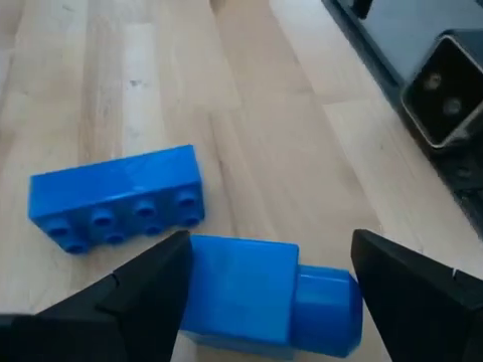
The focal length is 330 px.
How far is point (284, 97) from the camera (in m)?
0.18
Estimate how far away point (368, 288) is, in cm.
9.4
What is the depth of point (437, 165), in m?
0.16
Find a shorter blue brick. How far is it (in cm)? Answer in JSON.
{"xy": [252, 295], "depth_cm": 9.7}
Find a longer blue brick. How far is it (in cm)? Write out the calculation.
Location: (117, 196)
Edges: (30, 219), (202, 185)
Span in the image = √((202 − 30)² + (219 − 185)²) = 175 px
True span ≈ 6.1 cm
Depth = focal length × true span ÷ span in the image = 330 × 6.1 ÷ 175 = 11.5 cm
